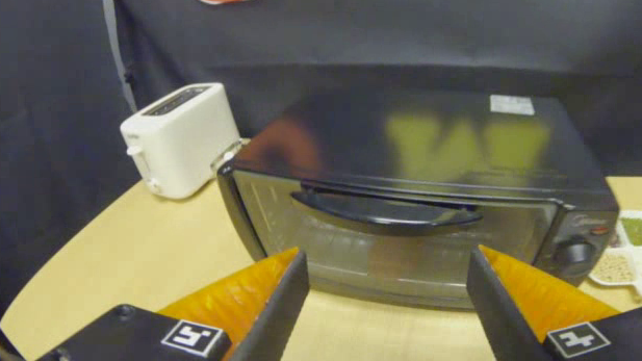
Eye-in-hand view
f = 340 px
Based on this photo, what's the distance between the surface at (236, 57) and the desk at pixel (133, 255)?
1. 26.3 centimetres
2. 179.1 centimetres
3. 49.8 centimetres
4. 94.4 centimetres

3.

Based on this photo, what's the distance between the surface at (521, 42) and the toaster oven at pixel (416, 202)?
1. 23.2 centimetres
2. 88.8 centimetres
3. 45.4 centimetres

3.

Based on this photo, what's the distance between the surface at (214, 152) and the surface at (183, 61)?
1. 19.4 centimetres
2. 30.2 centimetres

2.

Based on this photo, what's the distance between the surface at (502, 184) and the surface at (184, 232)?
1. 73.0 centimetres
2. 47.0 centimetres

2.

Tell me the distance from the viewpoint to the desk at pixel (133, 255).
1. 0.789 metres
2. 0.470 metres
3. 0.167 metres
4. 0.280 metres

2.

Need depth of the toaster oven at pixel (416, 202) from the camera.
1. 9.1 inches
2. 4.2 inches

1.

